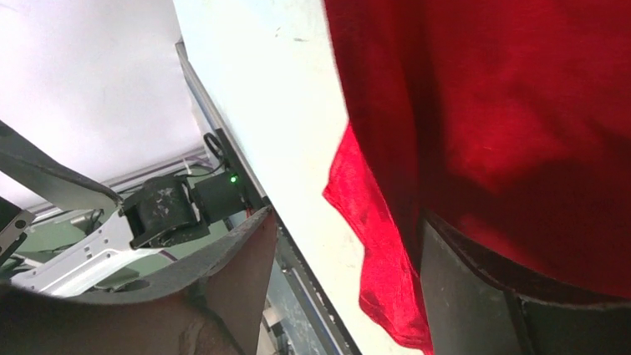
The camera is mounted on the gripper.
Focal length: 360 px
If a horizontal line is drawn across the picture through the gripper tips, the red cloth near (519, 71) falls above it.
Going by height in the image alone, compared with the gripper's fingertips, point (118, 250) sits lower.
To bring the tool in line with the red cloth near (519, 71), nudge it right.
